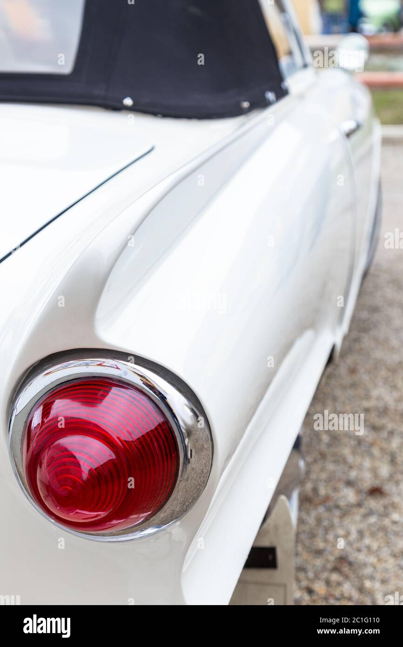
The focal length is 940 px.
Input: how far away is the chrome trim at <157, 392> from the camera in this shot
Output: 59.0cm.
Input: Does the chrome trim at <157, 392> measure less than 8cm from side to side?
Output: Nope.
